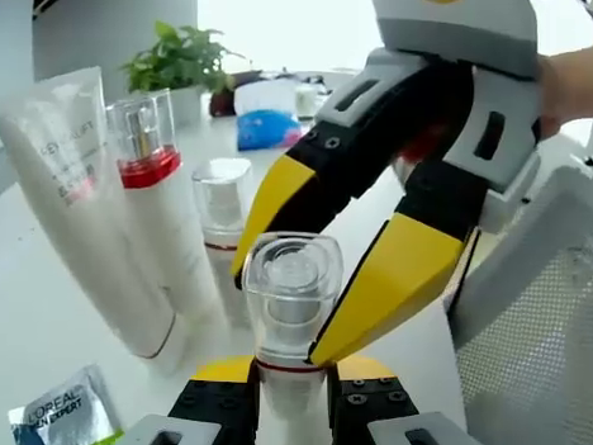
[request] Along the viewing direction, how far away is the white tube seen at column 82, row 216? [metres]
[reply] 0.081
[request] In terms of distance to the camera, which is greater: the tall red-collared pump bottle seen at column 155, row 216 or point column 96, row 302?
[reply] tall red-collared pump bottle seen at column 155, row 216
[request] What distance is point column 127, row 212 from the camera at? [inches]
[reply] 4.4
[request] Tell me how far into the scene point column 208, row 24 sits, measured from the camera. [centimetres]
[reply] 166.5
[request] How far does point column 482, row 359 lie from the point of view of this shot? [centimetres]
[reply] 15.7
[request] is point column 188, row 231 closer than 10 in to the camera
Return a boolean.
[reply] True
